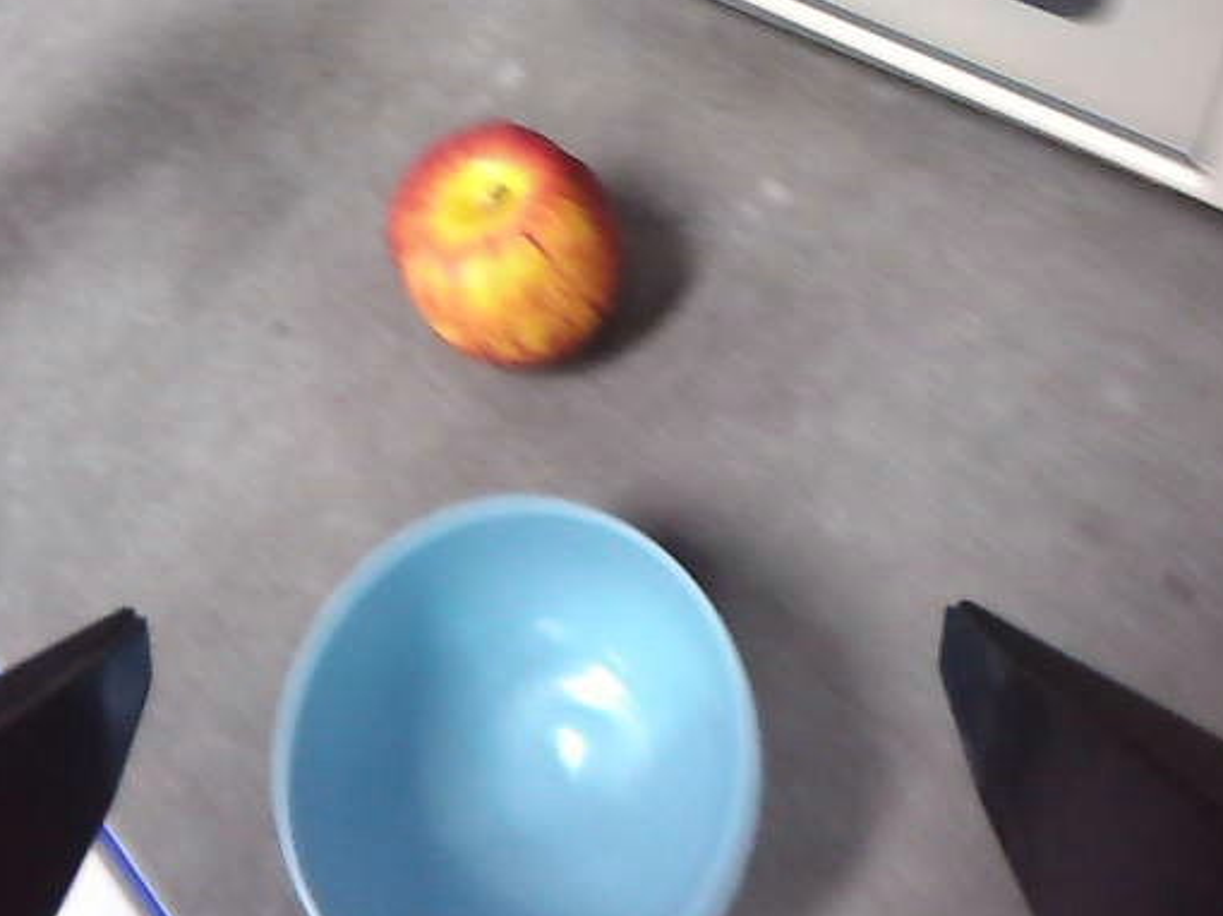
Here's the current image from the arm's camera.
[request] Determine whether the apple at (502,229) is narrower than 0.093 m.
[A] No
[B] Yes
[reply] B
